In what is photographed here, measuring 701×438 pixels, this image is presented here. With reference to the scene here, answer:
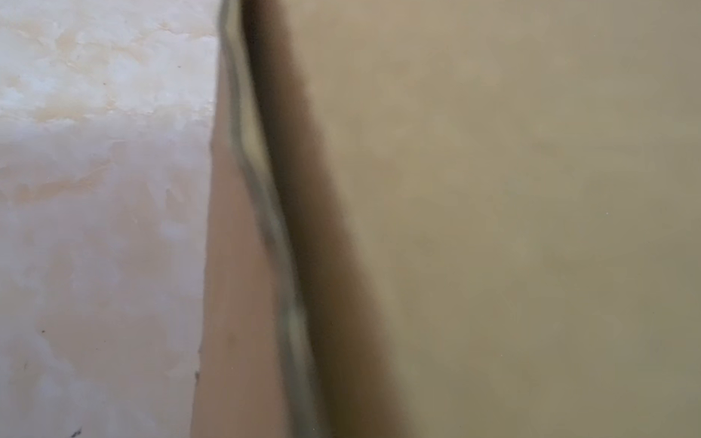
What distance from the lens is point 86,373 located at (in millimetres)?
219

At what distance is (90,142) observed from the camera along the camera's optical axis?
10.98 inches

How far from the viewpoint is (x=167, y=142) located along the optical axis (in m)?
0.310

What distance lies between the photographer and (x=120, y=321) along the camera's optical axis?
0.240 meters

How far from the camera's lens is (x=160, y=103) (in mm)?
323

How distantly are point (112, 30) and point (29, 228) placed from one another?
167 mm

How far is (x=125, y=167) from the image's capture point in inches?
11.18

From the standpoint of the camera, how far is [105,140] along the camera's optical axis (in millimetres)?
286

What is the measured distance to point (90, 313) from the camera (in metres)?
0.233

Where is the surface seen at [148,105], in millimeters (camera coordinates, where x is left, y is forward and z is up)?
(136, 316, 72)

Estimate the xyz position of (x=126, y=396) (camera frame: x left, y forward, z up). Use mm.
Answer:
(105, 225, -79)

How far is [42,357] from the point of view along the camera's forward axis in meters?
0.211

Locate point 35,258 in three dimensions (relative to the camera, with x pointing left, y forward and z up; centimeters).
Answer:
(16.0, 22.9, -2.0)
